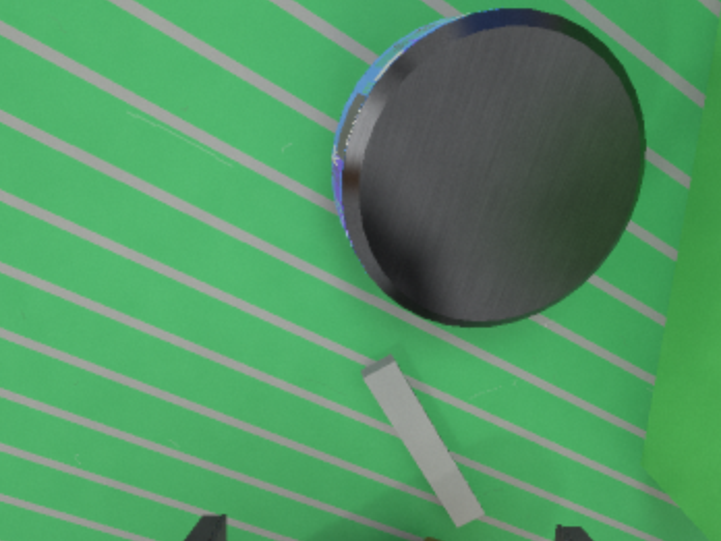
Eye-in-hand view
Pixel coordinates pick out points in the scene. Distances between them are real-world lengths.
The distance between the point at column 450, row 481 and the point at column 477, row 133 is 13.9 cm.
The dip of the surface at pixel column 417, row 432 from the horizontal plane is 1 degree.
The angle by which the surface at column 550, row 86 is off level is 0 degrees.
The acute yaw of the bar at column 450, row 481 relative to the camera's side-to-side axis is 62 degrees.
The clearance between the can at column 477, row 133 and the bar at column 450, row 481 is 2.6 cm.
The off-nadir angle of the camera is 21 degrees.
